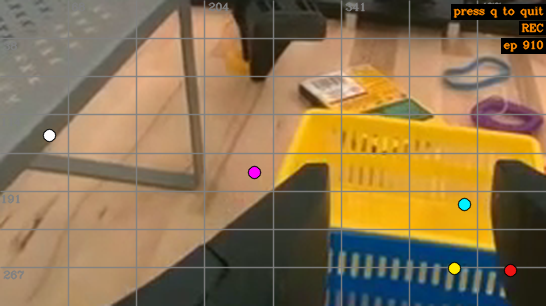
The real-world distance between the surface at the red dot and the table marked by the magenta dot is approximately 15.2 inches.
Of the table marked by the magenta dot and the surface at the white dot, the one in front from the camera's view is the surface at the white dot.
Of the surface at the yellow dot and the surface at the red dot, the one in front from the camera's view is the surface at the red dot.
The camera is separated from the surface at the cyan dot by 17.1 inches.
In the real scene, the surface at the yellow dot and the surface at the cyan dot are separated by 4.3 inches, point to point.
